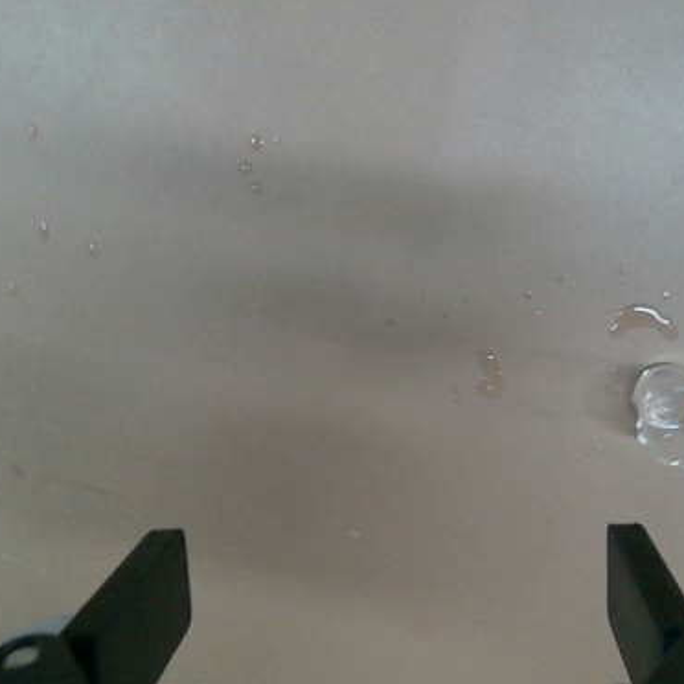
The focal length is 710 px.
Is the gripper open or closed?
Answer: The gripper is open.
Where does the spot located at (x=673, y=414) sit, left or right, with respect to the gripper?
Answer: right
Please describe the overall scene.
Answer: The photo shows a plain greyish-brown surface with scattered drops and small puddles of clear liquid. A clear, transparent object is partly visible at the right edge. Two dark gripper fingers extend into view from the bottom corners.
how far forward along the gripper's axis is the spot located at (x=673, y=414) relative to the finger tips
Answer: 30.6 centimetres
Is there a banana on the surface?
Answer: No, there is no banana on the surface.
